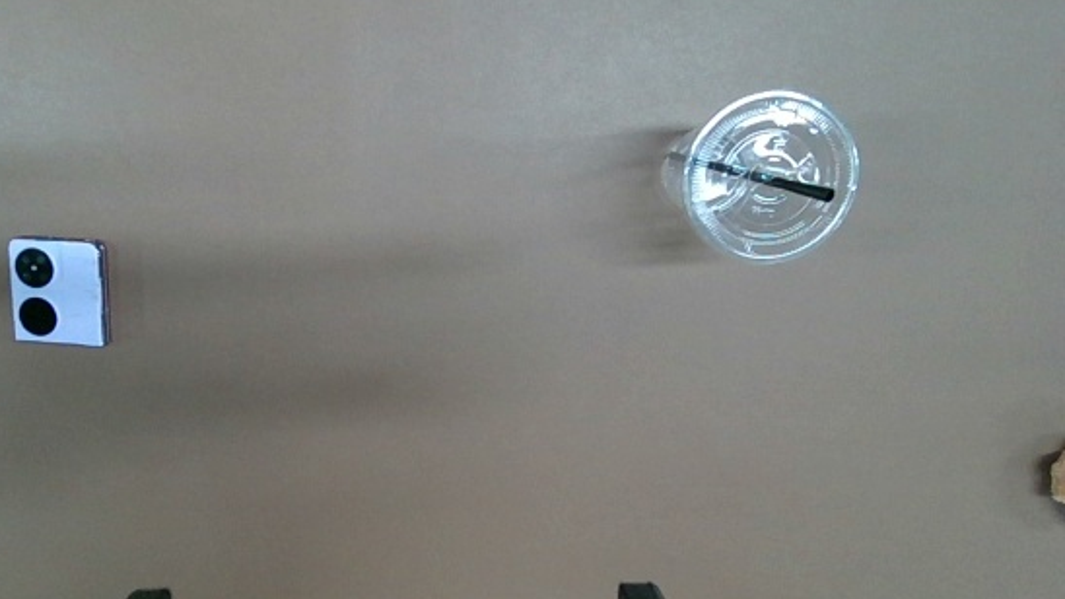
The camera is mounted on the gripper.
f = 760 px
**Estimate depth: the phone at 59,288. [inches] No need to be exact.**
roughly 23 inches

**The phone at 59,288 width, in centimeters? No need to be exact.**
roughly 8 centimeters

